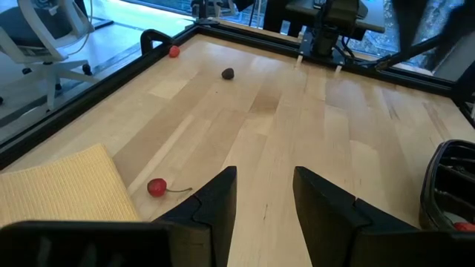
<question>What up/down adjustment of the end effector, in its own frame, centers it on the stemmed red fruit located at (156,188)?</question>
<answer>Down by 9.7 cm.</answer>
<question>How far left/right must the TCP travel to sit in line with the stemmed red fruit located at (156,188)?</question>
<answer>Left by 10.7 cm.</answer>
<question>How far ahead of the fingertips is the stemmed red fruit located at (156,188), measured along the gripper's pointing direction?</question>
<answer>14.4 cm.</answer>
